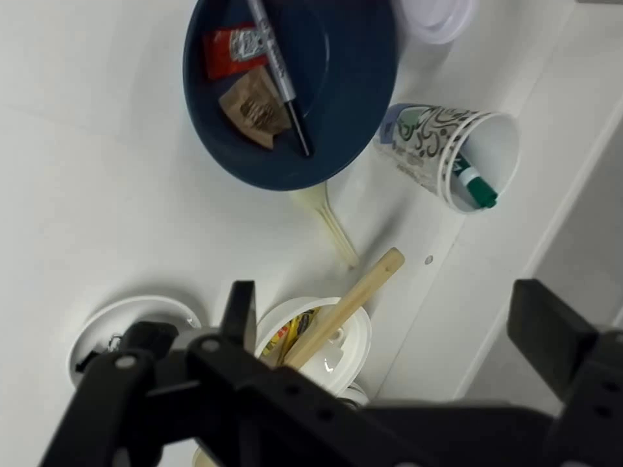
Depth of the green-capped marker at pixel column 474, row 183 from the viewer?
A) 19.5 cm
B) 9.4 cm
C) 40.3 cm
C
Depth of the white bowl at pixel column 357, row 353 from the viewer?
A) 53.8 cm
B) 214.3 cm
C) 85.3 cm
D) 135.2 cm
A
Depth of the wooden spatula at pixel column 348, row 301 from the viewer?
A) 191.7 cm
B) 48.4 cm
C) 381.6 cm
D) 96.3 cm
B
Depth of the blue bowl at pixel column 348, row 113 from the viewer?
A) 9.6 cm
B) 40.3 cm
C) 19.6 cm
B
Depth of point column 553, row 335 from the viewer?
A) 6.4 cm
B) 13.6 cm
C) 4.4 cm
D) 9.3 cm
B
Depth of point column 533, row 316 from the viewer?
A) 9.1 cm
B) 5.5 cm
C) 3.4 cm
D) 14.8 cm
D
